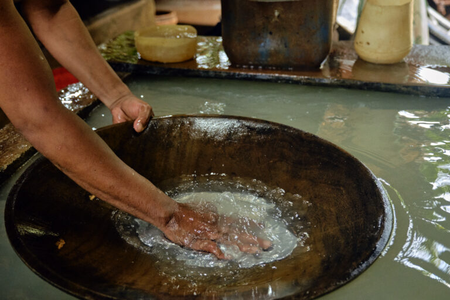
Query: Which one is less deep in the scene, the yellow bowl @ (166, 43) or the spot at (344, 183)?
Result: spot at (344, 183)
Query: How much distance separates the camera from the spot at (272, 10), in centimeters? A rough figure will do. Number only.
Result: 159
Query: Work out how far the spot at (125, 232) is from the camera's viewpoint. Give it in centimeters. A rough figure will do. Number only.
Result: 102
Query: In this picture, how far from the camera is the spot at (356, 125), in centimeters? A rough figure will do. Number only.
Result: 138
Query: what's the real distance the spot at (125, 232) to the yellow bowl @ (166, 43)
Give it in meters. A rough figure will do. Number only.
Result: 0.80
